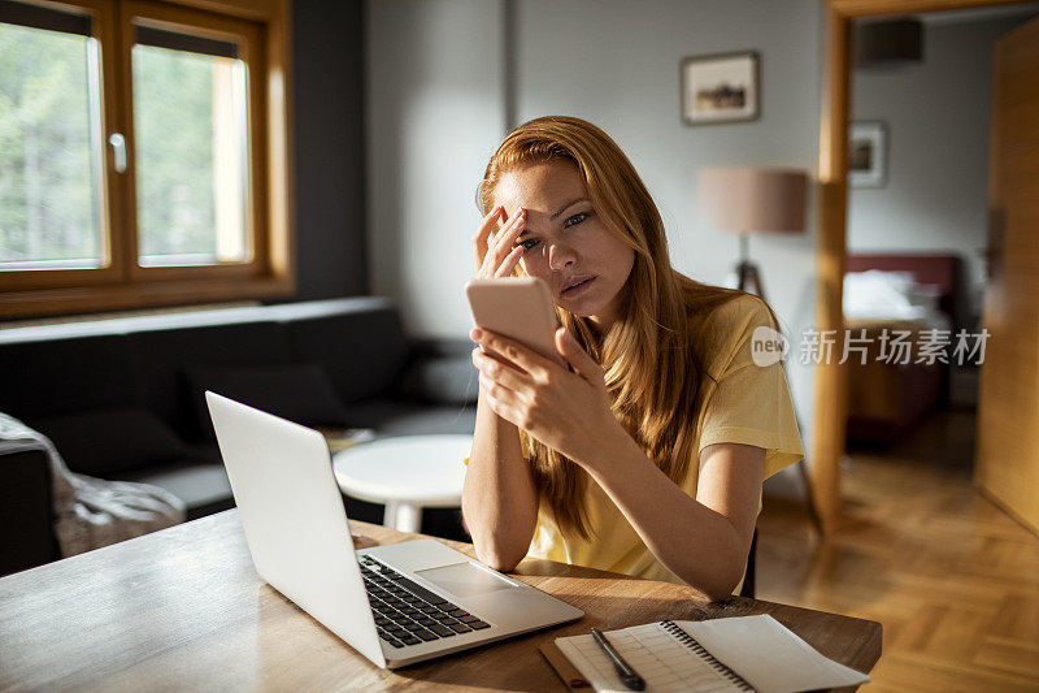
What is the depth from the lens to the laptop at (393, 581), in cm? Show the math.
Edge pixels: (204, 393), (553, 627)
True span across the view ~ 43.8 cm
Apparent span = sqrt((553 - 204)**2 + (627 - 393)**2) = 420 px
Focal length ~ 940 px
Depth = focal length * true span / apparent span = 940 * 43.8 / 420 = 98.0 cm
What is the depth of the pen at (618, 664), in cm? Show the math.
Edge pixels: (590, 631), (644, 692)
True span across the view ~ 7.3 cm
Apparent span = sqrt((644 - 590)**2 + (692 - 631)**2) = 81 px
Depth = focal length * true span / apparent span = 940 * 7.3 / 81 = 84.7 cm
